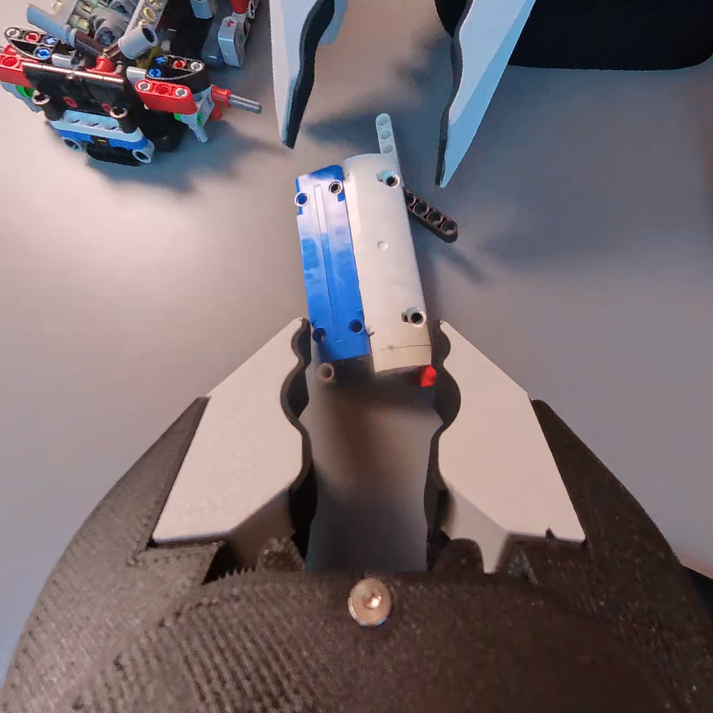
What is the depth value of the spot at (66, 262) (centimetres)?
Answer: roughly 17 centimeters
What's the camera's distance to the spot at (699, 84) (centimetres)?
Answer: roughly 21 centimeters
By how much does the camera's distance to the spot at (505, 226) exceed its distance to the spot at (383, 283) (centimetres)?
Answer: roughly 3 centimeters
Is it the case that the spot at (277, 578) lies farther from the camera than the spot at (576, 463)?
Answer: no
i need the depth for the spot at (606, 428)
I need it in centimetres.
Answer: roughly 15 centimeters
